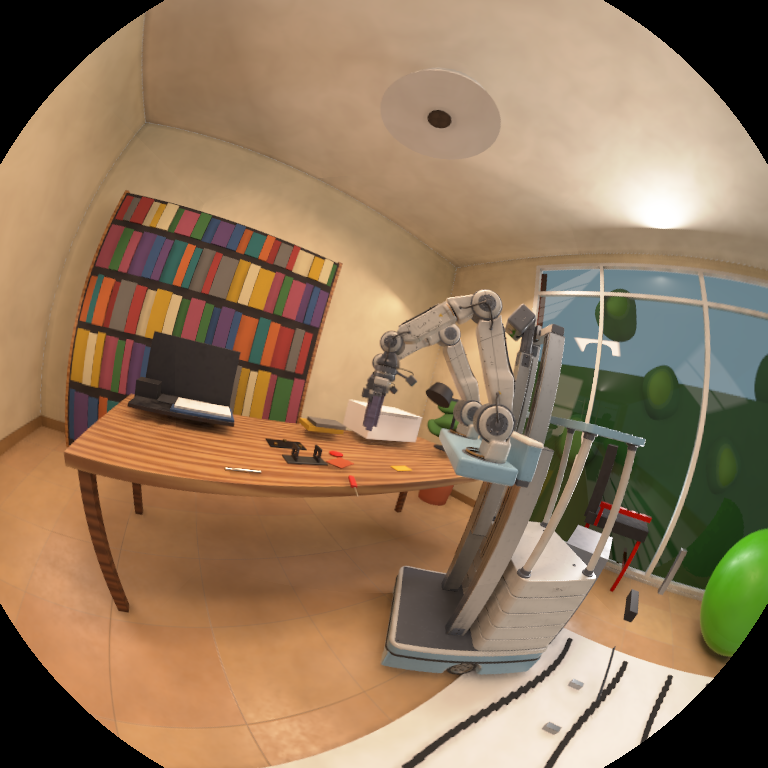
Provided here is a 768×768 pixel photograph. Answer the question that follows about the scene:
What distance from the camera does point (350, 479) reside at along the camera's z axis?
0.942 m

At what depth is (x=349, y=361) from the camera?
276.7 centimetres

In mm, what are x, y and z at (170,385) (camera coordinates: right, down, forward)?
(-1088, 8, 1055)

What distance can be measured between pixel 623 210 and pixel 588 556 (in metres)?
2.514

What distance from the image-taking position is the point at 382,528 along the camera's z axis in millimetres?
1884

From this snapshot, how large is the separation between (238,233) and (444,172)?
5.858 feet

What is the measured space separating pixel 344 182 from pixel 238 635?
135.46 inches

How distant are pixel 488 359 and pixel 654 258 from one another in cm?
273.4

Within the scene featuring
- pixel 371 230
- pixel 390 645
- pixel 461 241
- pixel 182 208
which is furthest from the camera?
pixel 461 241

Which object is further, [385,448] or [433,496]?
[433,496]

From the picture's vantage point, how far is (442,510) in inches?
96.70

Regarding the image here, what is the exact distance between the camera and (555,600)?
1.872 feet

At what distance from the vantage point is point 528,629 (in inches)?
22.65

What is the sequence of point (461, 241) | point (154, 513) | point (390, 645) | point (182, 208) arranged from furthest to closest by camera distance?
point (461, 241) → point (182, 208) → point (154, 513) → point (390, 645)

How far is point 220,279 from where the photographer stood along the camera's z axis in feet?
5.390

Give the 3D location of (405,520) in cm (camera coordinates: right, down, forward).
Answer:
(18.6, 118.4, 210.0)

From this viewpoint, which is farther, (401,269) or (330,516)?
(401,269)

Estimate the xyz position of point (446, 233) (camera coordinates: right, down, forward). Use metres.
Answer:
(0.737, -1.775, 2.742)

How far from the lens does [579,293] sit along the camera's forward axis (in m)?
2.110

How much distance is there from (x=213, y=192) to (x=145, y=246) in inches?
32.65

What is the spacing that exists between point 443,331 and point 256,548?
1525mm

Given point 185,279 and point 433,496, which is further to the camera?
point 433,496

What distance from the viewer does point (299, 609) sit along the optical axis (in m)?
0.878
